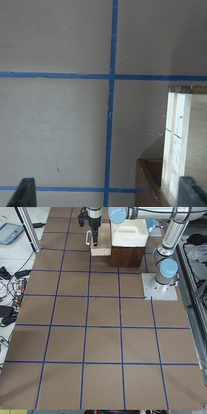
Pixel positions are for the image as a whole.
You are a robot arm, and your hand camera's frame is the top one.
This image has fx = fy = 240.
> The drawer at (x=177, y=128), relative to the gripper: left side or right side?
Right.
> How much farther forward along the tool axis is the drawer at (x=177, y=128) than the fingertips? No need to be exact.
0.16 metres.
